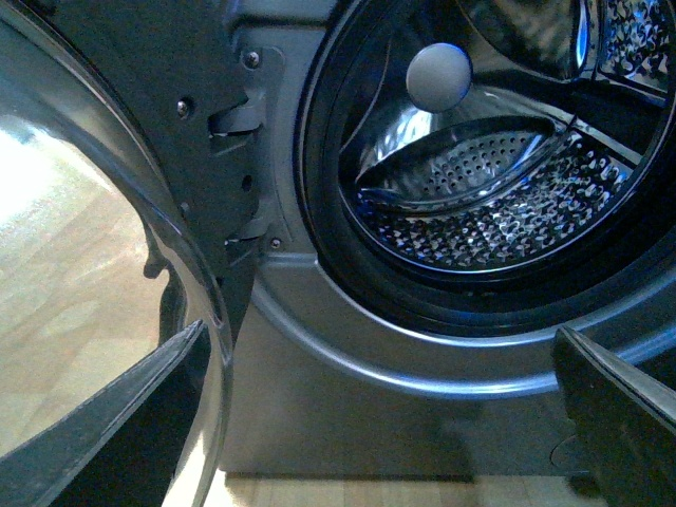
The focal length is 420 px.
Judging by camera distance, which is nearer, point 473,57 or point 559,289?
point 559,289

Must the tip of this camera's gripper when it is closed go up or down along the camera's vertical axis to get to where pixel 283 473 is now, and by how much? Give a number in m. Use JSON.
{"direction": "down", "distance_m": 0.287}

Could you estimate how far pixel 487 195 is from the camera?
0.723 metres

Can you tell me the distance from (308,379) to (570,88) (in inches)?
26.54

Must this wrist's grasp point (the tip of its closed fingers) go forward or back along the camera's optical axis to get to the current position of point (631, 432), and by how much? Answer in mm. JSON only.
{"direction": "back", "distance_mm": 27}

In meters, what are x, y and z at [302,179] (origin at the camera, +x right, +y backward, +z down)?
(-0.028, -0.341, -0.065)

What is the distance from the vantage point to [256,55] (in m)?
0.283

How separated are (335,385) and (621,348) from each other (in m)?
0.315

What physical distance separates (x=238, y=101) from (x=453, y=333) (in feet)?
1.046

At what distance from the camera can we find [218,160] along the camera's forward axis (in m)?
0.261

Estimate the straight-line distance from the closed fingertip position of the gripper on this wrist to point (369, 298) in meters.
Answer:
0.325

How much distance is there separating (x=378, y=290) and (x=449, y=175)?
1.405 ft

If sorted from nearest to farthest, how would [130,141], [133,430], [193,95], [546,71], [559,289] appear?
1. [133,430]
2. [130,141]
3. [193,95]
4. [559,289]
5. [546,71]

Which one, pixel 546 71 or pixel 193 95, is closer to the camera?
pixel 193 95

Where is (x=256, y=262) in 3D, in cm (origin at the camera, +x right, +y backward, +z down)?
(-6.9, -36.0, 0.2)

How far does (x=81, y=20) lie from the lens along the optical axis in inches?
6.39

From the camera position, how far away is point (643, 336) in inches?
17.41

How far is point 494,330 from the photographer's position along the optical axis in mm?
463

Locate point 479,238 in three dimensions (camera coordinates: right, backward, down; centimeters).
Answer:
(19.2, -57.3, -2.9)

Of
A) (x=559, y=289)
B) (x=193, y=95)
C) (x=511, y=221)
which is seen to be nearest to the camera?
(x=193, y=95)

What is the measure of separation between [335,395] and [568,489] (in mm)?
390

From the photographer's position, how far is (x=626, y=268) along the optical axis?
1.375ft

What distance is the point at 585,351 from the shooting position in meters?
0.087

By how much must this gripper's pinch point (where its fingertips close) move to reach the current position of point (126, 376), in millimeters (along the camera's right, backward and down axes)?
(-49, 25, 3)

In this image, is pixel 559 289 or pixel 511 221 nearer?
pixel 559 289

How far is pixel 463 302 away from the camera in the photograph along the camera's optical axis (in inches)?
18.54

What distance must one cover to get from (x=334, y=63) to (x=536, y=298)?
341mm
